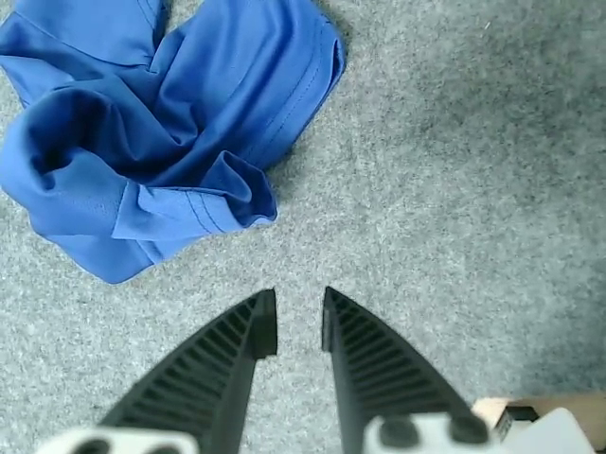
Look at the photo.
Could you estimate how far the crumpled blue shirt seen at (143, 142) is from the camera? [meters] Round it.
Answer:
0.24
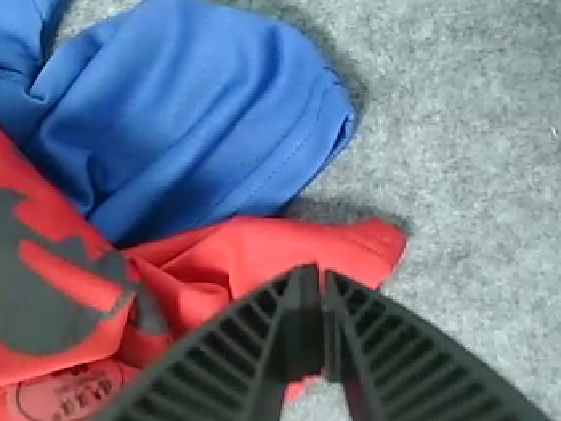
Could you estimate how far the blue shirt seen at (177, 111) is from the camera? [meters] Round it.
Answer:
0.27
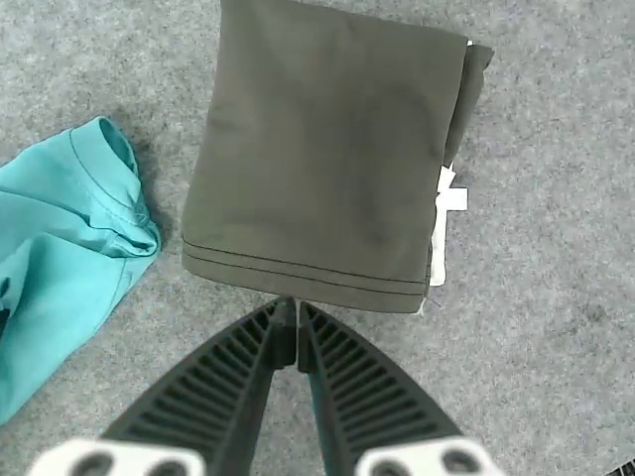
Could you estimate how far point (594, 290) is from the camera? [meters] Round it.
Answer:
0.31
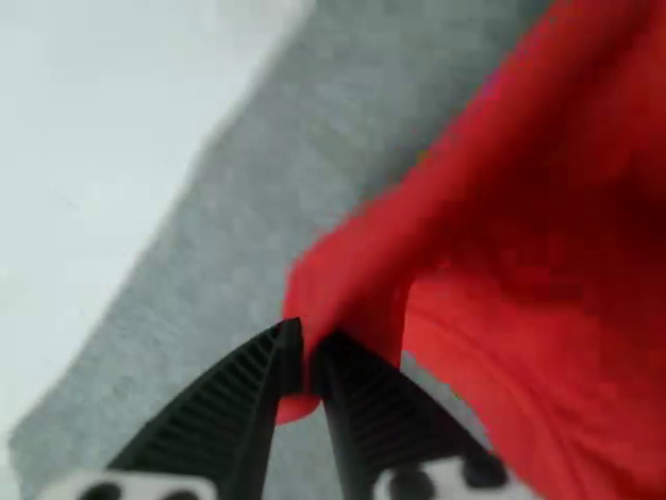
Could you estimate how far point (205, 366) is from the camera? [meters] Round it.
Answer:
0.29
